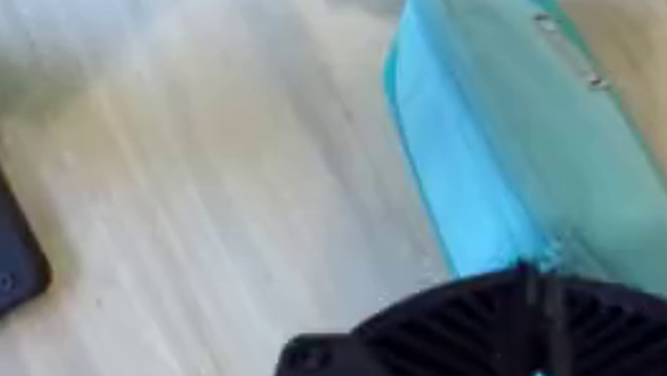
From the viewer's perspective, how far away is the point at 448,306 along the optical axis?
6.64 inches

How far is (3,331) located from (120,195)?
0.083 metres

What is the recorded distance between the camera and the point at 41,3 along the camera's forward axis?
449 millimetres

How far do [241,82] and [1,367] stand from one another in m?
0.169

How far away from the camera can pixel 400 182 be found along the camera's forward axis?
0.395 metres

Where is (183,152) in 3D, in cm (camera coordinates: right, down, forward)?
(-6.3, -1.5, 42.7)

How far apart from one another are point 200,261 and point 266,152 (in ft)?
0.183

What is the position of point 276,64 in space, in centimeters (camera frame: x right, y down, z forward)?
(-2.3, -5.3, 41.4)

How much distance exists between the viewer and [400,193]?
0.395 meters

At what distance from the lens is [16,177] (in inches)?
17.79

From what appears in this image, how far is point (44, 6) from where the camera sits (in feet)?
1.473

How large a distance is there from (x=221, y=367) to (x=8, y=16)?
18.3 cm

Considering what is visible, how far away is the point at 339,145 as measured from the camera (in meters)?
0.405

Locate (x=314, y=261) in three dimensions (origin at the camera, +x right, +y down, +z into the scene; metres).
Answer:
(-0.007, 0.032, 0.407)

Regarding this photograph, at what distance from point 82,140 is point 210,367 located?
0.116 m

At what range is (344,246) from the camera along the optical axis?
40.3 centimetres

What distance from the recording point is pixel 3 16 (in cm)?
45.5
